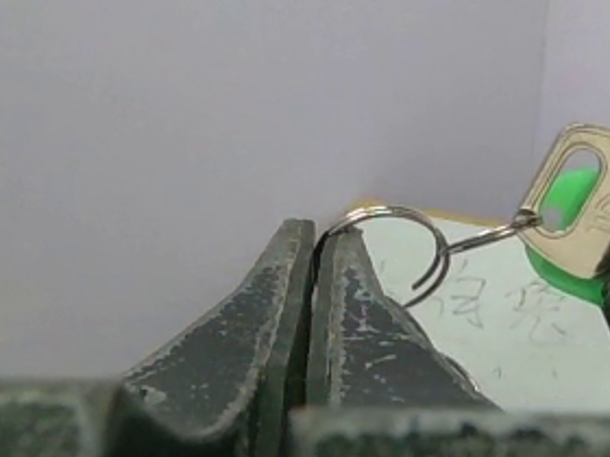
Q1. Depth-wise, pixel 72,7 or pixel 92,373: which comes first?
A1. Pixel 72,7.

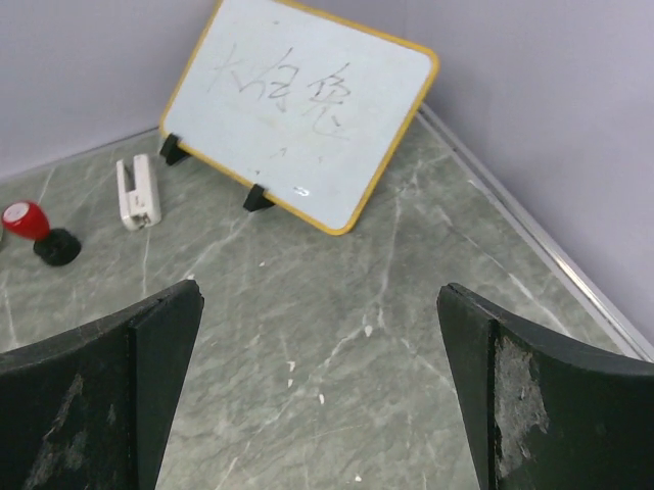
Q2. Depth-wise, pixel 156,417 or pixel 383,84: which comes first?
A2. Pixel 156,417.

